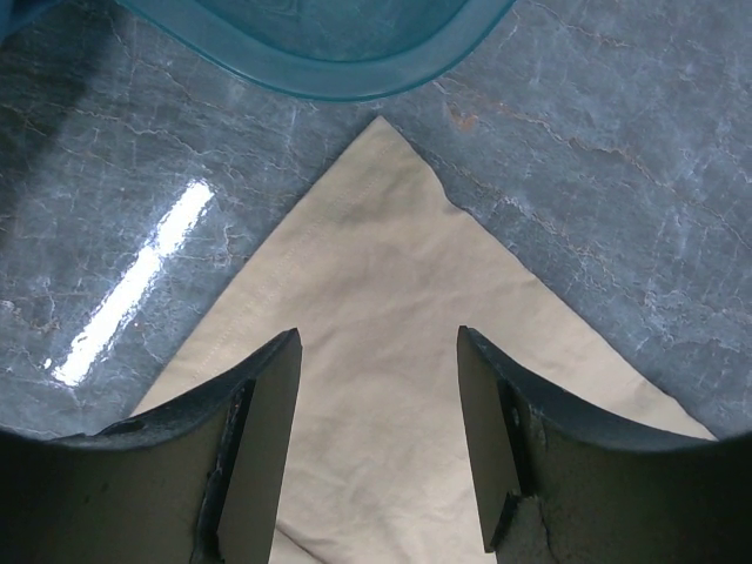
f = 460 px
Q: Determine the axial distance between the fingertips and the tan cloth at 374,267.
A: 85 mm.
